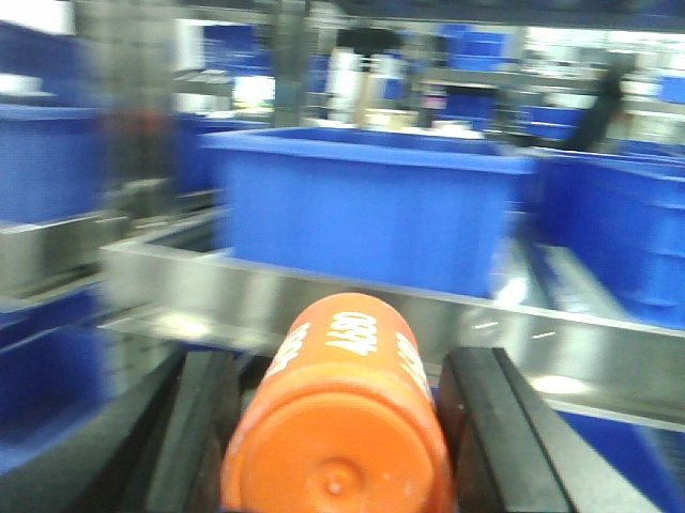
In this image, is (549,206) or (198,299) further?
(549,206)

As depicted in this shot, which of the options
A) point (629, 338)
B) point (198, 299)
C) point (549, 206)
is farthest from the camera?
point (549, 206)

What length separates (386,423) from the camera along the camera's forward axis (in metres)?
0.093

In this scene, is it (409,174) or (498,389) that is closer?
(498,389)

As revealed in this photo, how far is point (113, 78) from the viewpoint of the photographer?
642mm

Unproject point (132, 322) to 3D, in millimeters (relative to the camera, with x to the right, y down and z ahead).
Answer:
(-251, 111, 657)

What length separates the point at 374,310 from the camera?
141mm

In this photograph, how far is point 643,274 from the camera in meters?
0.594

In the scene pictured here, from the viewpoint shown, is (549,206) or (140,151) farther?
(549,206)

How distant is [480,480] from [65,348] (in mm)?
1315

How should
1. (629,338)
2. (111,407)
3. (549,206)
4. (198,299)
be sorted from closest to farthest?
(111,407) → (629,338) → (198,299) → (549,206)

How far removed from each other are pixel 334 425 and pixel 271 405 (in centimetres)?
1.2

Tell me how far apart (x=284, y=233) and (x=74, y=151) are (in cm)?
38.6

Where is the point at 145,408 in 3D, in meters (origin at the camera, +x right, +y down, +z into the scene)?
(-0.031, 0.028, 0.086)

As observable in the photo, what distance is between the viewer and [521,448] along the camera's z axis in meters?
0.079

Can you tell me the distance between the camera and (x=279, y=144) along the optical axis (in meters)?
0.580

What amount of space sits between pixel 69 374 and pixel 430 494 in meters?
1.332

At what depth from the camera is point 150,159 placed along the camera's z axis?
0.703 meters

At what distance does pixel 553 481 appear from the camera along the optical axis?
72 mm

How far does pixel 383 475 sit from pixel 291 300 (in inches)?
20.50

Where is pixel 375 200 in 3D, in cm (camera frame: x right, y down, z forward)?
(4.3, -3.5, 57.0)

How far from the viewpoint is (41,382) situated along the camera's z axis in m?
1.227

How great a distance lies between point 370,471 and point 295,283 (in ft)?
1.681
